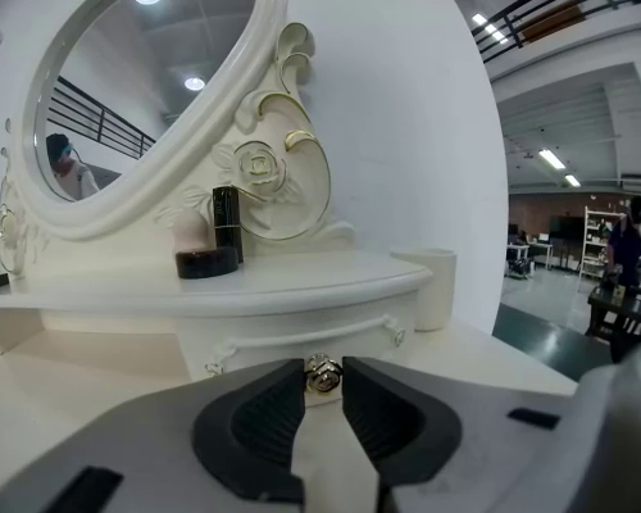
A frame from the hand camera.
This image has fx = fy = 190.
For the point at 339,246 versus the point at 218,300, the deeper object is the point at 339,246.
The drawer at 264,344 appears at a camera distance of 0.11 m.
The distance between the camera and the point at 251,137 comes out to 0.19 m.
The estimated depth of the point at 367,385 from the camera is 0.07 m.
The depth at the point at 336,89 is 0.26 m.
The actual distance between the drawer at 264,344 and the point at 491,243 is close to 0.59 m.
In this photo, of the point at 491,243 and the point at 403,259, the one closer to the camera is the point at 403,259.
